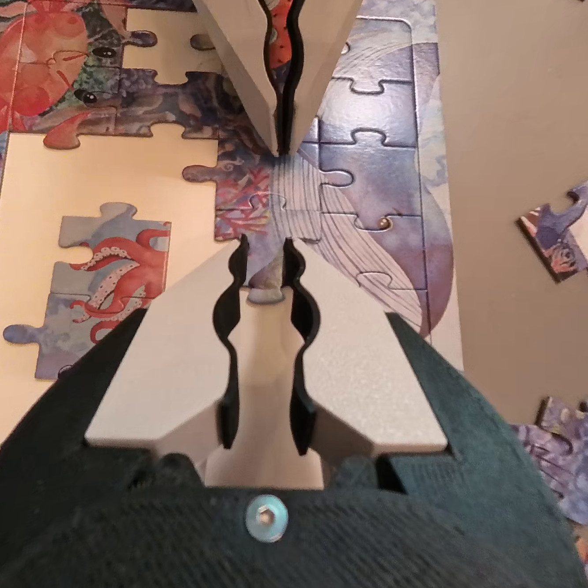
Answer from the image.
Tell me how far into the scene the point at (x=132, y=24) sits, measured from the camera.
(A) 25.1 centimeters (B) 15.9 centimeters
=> (B)
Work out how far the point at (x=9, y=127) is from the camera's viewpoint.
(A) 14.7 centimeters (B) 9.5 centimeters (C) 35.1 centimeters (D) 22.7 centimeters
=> (A)
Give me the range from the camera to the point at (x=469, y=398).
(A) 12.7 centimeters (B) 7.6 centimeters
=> (B)
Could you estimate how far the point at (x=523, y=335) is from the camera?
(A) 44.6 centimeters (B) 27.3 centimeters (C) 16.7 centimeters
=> (C)
